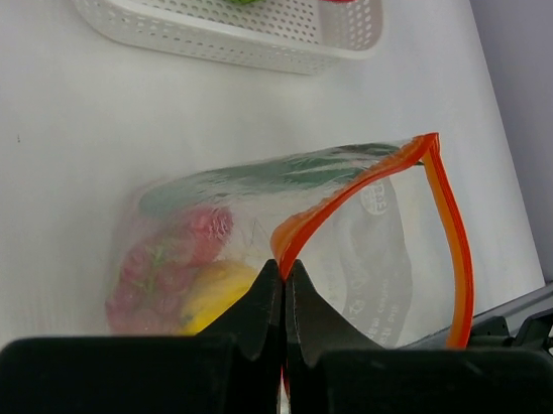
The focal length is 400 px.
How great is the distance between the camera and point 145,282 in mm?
307

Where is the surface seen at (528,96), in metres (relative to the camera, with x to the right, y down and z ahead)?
(0.458, -0.202, 0.710)

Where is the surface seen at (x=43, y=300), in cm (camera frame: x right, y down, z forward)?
(-18.2, 7.3, 30.6)

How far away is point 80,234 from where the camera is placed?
329 millimetres

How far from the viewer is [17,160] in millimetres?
318

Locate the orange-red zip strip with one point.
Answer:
(454, 241)

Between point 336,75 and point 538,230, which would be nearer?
point 336,75

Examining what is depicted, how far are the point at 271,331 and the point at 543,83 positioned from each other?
0.807m

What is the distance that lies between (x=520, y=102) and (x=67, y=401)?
0.860 meters

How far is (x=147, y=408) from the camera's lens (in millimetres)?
31

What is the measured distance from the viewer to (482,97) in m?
0.699

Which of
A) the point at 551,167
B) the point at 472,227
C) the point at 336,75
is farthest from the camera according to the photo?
the point at 551,167

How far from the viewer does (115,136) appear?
14.23 inches

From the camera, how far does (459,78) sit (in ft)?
2.207

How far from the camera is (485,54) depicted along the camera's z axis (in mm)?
763

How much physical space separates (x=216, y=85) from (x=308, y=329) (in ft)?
1.264

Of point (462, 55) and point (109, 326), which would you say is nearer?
point (109, 326)

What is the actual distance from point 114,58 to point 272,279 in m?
0.340
